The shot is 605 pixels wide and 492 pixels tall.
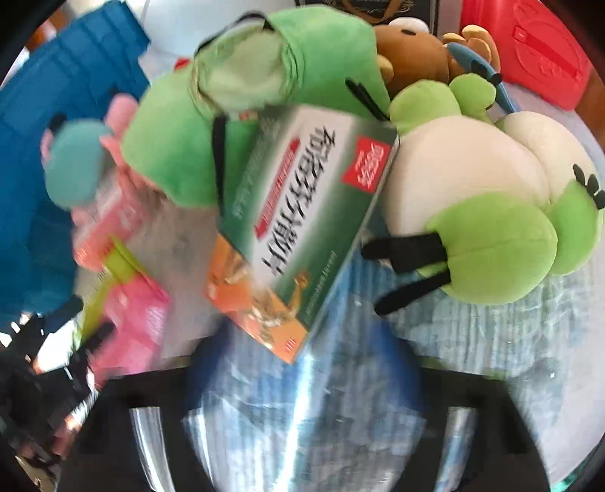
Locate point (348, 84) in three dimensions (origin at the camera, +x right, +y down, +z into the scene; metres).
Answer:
(0.030, -0.116, 0.127)

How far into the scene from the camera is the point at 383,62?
5.01 inches

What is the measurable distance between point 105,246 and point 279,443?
273mm

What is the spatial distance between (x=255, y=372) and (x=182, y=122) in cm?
17.6

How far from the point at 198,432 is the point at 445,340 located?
19.6 centimetres

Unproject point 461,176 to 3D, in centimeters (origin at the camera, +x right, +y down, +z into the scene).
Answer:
(6.9, -3.3, 8.0)

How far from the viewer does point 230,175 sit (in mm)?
139

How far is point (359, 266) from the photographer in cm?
14.9

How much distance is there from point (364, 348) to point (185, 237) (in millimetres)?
168

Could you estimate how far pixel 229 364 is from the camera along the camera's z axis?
144mm

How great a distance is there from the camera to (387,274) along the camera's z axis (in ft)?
0.470

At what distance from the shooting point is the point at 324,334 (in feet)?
0.459

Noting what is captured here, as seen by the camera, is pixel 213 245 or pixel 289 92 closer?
pixel 289 92

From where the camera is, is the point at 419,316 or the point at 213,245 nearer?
the point at 419,316

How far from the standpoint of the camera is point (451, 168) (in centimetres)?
8.2

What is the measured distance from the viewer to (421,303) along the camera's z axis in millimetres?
133
